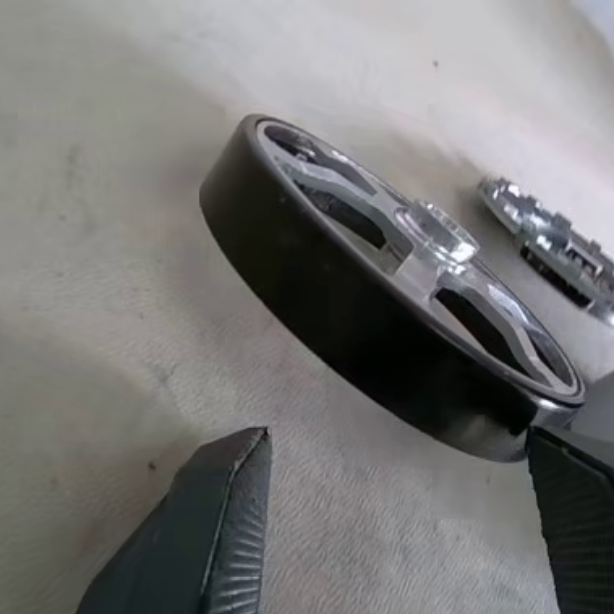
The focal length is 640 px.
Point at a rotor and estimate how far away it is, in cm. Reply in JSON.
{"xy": [386, 307], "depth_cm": 9.5}
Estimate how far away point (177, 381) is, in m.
0.107
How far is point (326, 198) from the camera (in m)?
0.140
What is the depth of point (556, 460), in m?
0.101
